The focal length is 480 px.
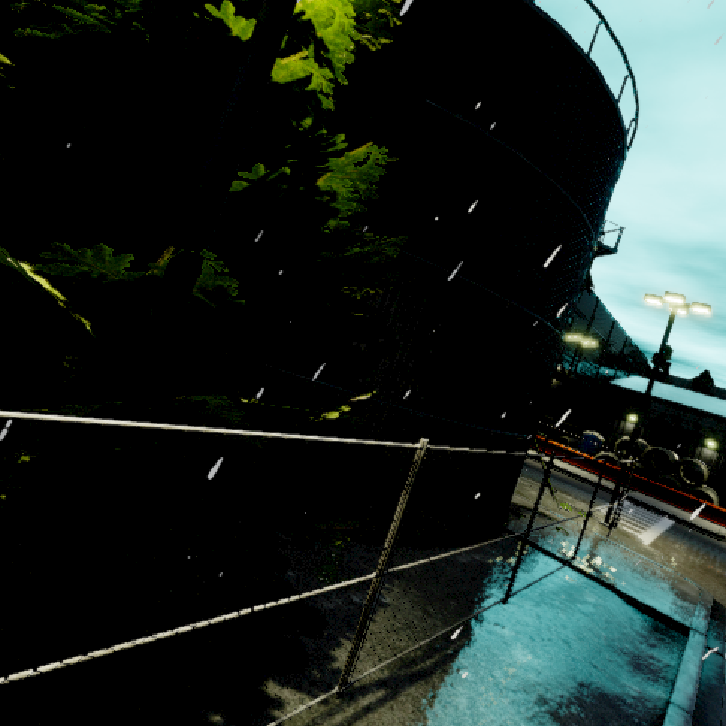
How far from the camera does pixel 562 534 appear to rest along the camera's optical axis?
16.1 meters

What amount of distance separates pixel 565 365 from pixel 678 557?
2545cm

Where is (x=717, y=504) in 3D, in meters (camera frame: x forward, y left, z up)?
(33.53, -24.94, -9.74)

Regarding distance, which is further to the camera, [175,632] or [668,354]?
[668,354]

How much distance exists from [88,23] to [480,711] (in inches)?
350

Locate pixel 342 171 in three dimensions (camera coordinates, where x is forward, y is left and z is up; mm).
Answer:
(5267, 219, 2194)

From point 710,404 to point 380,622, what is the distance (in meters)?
48.9

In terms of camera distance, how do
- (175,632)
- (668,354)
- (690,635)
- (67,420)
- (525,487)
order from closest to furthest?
(67,420)
(175,632)
(690,635)
(525,487)
(668,354)

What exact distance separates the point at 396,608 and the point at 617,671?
15.2 feet

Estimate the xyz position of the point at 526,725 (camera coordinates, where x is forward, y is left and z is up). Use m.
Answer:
(6.71, -2.20, -4.79)

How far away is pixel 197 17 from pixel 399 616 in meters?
8.45

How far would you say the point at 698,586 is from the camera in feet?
50.2

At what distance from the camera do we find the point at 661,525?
2590 centimetres

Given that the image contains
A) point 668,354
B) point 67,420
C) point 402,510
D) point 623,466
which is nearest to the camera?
point 67,420

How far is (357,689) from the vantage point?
20.3 ft

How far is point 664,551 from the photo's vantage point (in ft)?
65.0

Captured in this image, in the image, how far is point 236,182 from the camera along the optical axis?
416 centimetres

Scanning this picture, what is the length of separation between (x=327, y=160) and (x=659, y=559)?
780 inches

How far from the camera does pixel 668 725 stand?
7.33 meters

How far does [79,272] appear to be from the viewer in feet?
12.3

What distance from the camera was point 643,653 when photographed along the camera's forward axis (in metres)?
10.5

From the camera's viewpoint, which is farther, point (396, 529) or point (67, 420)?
point (396, 529)
